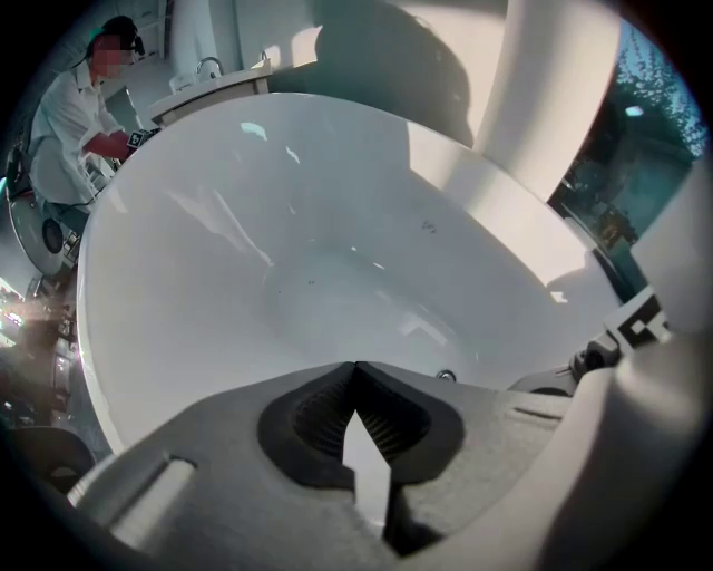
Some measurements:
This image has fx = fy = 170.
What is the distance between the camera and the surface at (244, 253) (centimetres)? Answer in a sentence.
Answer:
The z-distance from the camera to the surface at (244, 253) is 46.8 centimetres.
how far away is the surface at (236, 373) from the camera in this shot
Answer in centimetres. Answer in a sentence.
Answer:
The surface at (236, 373) has a depth from the camera of 39.5 centimetres.
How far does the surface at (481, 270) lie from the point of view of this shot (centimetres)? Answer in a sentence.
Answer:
The distance between the lens and the surface at (481, 270) is 38.6 centimetres.
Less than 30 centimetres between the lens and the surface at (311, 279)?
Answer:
nope
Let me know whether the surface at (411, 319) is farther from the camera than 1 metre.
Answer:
nope
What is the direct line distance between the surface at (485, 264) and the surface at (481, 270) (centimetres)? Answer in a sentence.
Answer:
Measured in 3D, the distance from the surface at (485, 264) to the surface at (481, 270) is 1.8 centimetres.
